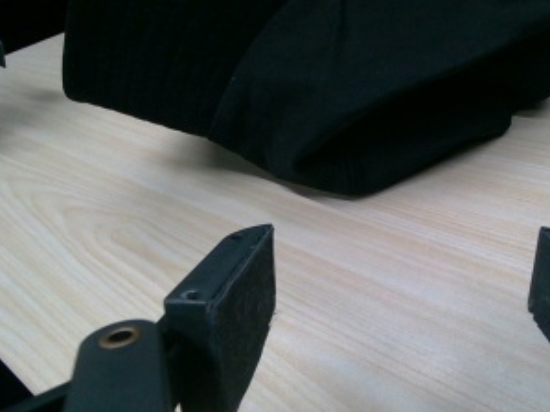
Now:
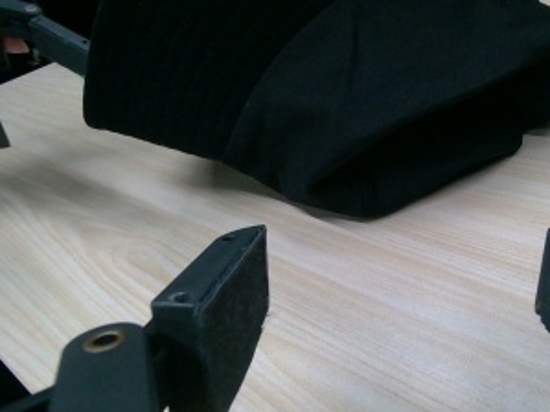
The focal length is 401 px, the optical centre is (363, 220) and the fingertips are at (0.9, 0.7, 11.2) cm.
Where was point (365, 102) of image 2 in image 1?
[351, 76]
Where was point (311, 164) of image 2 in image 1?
[297, 140]
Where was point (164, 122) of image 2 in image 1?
[147, 96]
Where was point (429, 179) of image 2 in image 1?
[417, 157]
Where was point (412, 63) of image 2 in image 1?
[400, 38]
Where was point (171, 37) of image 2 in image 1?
[152, 6]
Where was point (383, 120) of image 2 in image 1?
[370, 94]
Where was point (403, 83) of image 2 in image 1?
[391, 57]
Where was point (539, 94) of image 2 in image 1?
[528, 74]
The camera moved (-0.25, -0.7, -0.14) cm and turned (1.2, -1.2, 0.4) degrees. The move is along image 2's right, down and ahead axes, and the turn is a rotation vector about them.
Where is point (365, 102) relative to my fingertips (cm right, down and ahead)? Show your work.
In image 1: (351, 76)
Lens distortion: small
Without the rotation = (351, 76) rotated by (-1.2, 1.2, -0.4) degrees = (358, 86)
Parallax in y = 86 - 102 = -16 px
Pixels from centre = 86 - 220 = -134 px
Depth = (focal length · move down - pixels from centre · move ahead) / parallax = (401 · (-0.7) - (-134) · (-0.14)) / (-16) = (-280.7 - 18.76) / (-16) = -299.46 / (-16) = 18.7 cm
Right of the camera = (x - centre x) · depth / focal length = (365 - 363) · 18.7 / 401 = 0.1 cm
Down from the camera = (y - centre y) · depth / focal length = (102 - 220) · 18.7 / 401 = -5.5 cm
Offset = (right, down, depth) - fingertips = (0.1, -5.5, 18.7) - (0.9, 0.7, 11.2) = (-0.8, -6.2, 7.5) cm
Would the fingertips close on that exact spot? no
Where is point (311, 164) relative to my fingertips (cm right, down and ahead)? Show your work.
In image 1: (297, 140)
Lens distortion: small
Without the rotation = (297, 140) rotated by (-1.2, 1.2, -0.4) degrees = (305, 149)
Parallax in y = 149 - 164 = -15 px
Pixels from centre = 149 - 220 = -71 px
Depth = (focal length · move down - pixels from centre · move ahead) / parallax = (401 · (-0.7) - (-71) · (-0.14)) / (-15) = (-280.7 - 9.94) / (-15) = -290.64 / (-15) = 19.4 cm
Right of the camera = (x - centre x) · depth / focal length = (311 - 363) · 19.4 / 401 = -2.5 cm
Down from the camera = (y - centre y) · depth / focal length = (164 - 220) · 19.4 / 401 = -2.7 cm
Offset = (right, down, depth) - fingertips = (-2.5, -2.7, 19.4) - (0.9, 0.7, 11.2) = (-3.4, -3.4, 8.2) cm
Would the fingertips close on that exact spot? no
